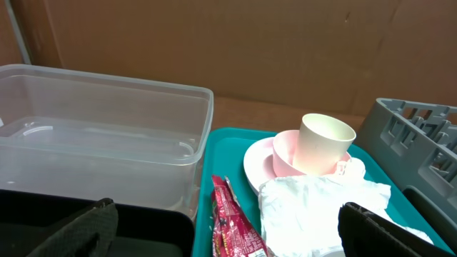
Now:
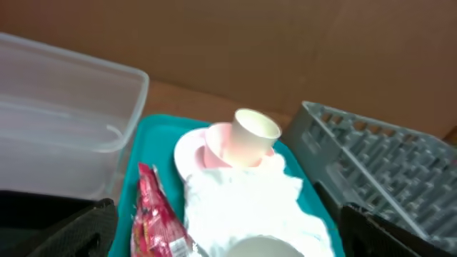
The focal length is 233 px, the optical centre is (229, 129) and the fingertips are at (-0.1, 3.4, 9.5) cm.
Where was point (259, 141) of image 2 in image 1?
[332, 146]
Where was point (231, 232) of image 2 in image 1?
[313, 245]
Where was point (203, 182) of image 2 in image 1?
[276, 192]
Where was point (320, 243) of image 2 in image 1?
out of view
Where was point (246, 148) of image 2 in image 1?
[318, 154]
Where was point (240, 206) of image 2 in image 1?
[319, 217]
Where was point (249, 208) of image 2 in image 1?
[329, 219]
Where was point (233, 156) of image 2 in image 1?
[304, 163]
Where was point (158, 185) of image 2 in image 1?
[232, 196]
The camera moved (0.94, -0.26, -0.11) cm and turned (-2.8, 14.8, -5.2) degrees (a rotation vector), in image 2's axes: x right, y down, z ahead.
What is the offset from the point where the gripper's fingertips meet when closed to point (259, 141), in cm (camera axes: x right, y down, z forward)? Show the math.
Same point in image 1: (332, 146)
Lens distortion: small
Without the rotation = (332, 146) rotated by (2.8, -14.8, 5.2) degrees = (265, 140)
Disparity in x = 265 - 259 = 6 px, too small to triangulate
Depth ~ 33.0 cm
Right of the camera = (x - centre x) * depth / focal length = (259 - 229) * 33.0 / 233 = 4.2 cm
Down from the camera = (y - centre y) * depth / focal length = (141 - 129) * 33.0 / 233 = 1.7 cm
Offset = (right, down, depth) - fingertips = (4.2, 1.7, 33.0) - (-0.1, 3.4, 9.5) = (4.3, -1.7, 23.5) cm
Between the fingers? no
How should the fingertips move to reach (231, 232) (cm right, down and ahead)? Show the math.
Same point in image 1: (313, 245)
Lens distortion: small
Without the rotation = (313, 245) rotated by (2.8, -14.8, 5.2) degrees = (239, 230)
Disparity in x = 239 - 231 = 8 px, too small to triangulate
Depth ~ 26.1 cm
Right of the camera = (x - centre x) * depth / focal length = (231 - 229) * 26.1 / 233 = 0.2 cm
Down from the camera = (y - centre y) * depth / focal length = (232 - 129) * 26.1 / 233 = 11.5 cm
Offset = (right, down, depth) - fingertips = (0.2, 11.5, 26.1) - (-0.1, 3.4, 9.5) = (0.3, 8.1, 16.6) cm
Between the fingers? no
